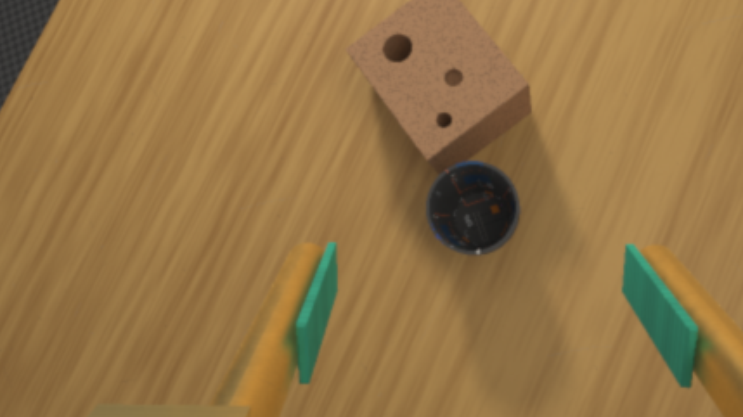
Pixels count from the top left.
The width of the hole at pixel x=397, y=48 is 1.6 cm.
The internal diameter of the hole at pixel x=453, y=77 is 1.0 cm.
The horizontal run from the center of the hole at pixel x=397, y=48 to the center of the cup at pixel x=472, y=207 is 9.4 cm.
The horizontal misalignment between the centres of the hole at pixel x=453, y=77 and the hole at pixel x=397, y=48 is 3.5 cm.
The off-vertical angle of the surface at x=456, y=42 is 90°.
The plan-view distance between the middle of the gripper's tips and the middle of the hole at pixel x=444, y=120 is 9.3 cm.
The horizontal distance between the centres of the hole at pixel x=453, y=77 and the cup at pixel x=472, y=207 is 6.8 cm.
